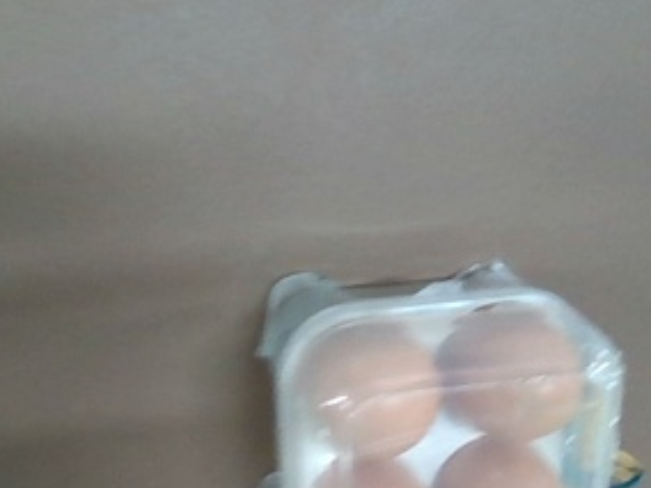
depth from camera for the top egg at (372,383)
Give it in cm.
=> 25.4 cm
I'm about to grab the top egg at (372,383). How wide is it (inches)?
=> 1.4 in
